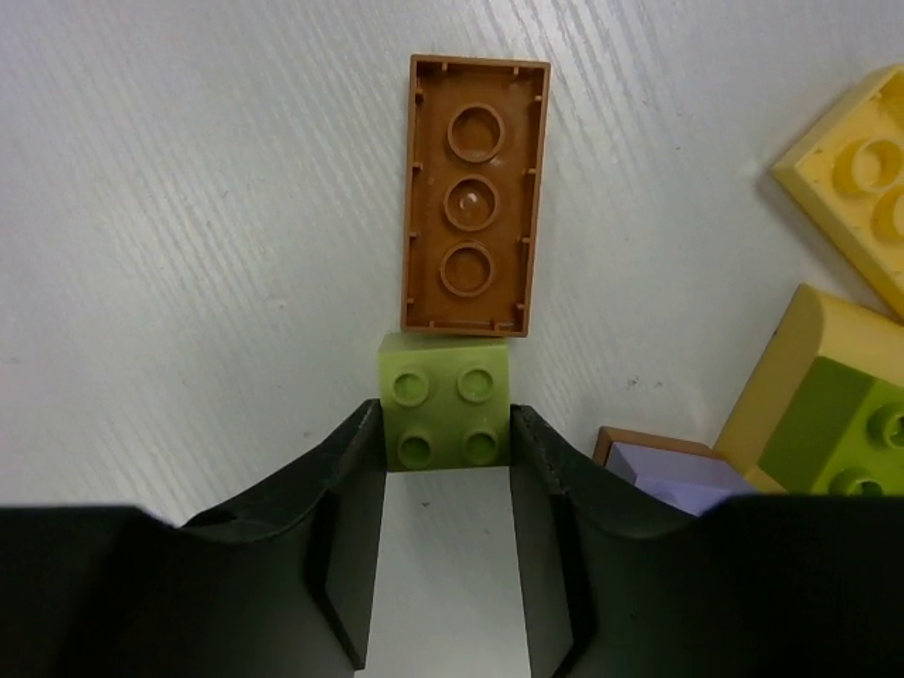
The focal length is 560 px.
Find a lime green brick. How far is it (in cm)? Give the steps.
Location: (445, 418)
Endpoints: (443, 338), (443, 468)
Size in the image = 468 - 338 = 130 px
True size ~ 3.2 cm
Distance from the camera = focal length * true size / size in the image = 560 * 3.2 / 130 = 13.8 cm
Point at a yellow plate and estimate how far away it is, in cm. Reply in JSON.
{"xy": [855, 161], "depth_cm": 12.7}
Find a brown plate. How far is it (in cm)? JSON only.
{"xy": [476, 192], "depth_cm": 13.4}
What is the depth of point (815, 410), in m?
0.125
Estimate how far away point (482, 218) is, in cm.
13.5
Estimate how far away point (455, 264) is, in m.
0.137
